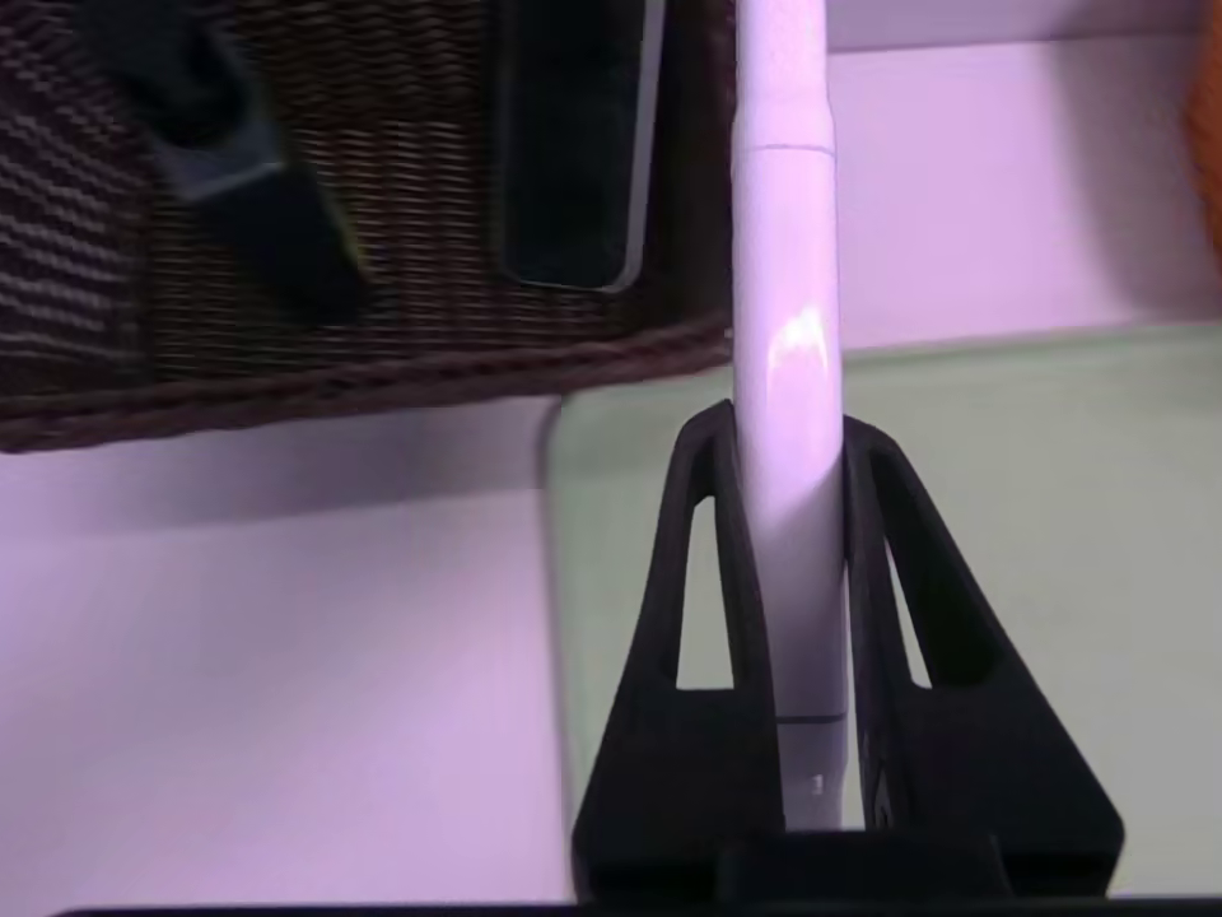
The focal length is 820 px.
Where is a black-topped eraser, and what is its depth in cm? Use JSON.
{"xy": [270, 213], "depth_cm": 28.4}
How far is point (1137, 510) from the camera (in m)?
0.366
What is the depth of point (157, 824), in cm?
31.5
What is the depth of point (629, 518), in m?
0.353
